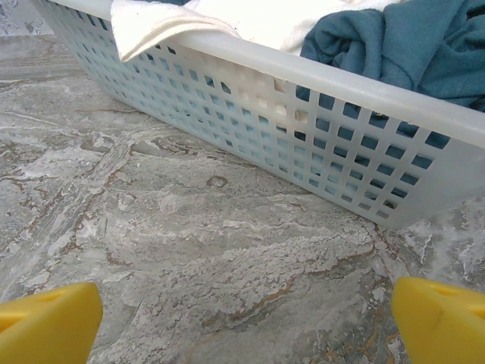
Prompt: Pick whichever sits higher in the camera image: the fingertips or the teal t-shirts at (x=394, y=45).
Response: the teal t-shirts at (x=394, y=45)

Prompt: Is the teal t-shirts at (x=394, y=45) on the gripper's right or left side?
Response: right

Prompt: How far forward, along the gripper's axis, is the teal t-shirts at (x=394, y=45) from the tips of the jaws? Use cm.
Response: 7

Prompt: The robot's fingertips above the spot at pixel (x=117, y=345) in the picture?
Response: yes

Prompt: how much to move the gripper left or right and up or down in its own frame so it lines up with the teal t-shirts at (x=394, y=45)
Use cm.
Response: right by 6, up by 7

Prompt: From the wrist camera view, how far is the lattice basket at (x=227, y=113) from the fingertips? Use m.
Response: 0.11

